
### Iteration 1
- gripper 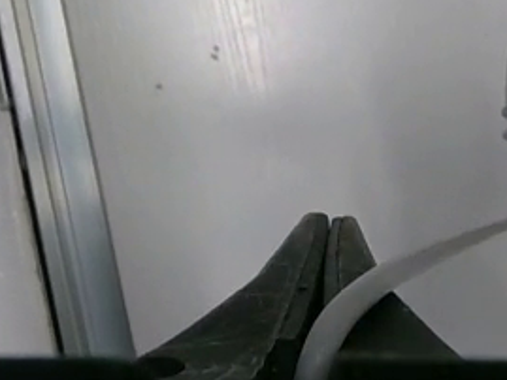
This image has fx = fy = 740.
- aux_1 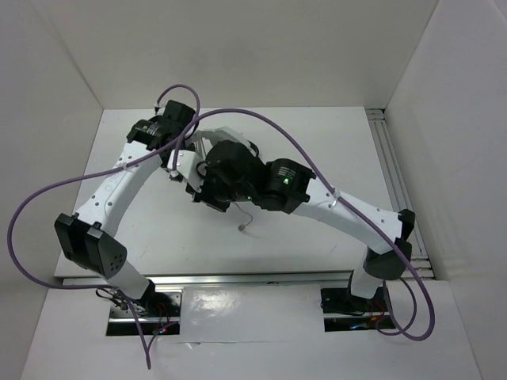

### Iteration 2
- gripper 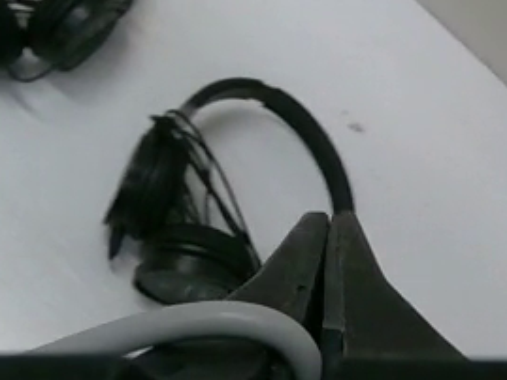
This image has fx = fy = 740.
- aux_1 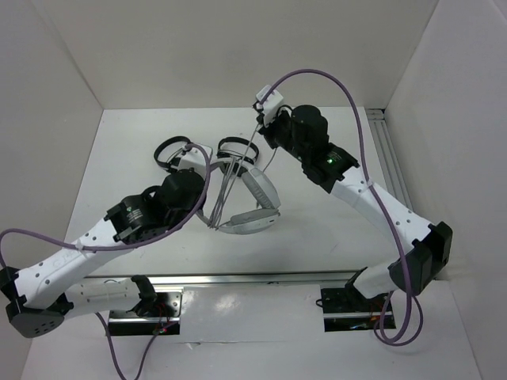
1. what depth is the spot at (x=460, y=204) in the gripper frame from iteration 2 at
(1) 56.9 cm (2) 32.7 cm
1

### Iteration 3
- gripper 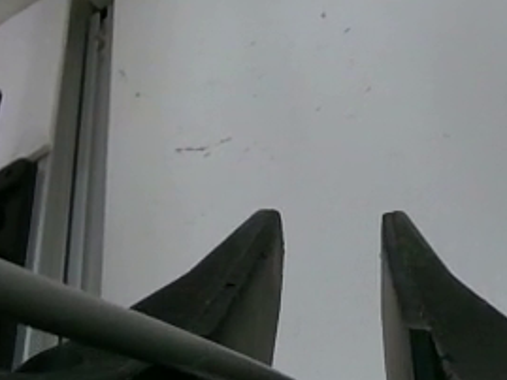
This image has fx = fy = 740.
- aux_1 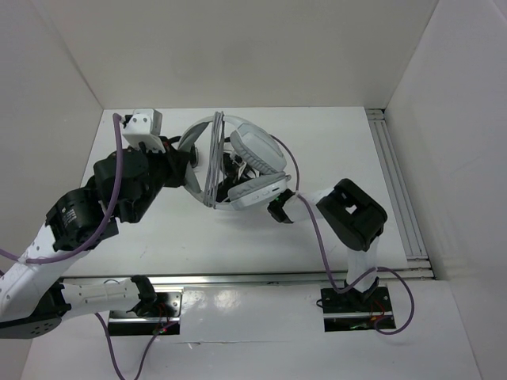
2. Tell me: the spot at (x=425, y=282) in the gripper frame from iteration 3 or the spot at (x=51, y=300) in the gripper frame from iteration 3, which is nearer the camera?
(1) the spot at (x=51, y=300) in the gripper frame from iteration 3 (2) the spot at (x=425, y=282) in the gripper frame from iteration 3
1
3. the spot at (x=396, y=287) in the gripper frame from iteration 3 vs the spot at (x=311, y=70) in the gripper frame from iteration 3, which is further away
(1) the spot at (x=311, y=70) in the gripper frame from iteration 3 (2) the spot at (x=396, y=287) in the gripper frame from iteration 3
1
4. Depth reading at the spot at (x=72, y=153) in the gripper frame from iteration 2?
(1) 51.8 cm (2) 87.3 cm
1
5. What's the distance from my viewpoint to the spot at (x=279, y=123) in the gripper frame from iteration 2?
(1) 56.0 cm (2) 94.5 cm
1
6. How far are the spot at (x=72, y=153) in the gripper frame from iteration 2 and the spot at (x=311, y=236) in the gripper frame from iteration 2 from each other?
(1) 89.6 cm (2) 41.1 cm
2
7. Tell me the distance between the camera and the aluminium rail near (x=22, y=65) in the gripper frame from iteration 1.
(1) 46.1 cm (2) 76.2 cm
1
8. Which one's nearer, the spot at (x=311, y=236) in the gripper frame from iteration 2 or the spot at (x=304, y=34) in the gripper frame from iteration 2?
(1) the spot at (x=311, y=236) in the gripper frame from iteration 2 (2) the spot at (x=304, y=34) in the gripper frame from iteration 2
1
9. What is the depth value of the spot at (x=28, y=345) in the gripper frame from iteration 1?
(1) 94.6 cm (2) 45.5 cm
2
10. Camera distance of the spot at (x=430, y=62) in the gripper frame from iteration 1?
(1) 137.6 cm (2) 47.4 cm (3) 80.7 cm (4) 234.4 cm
2
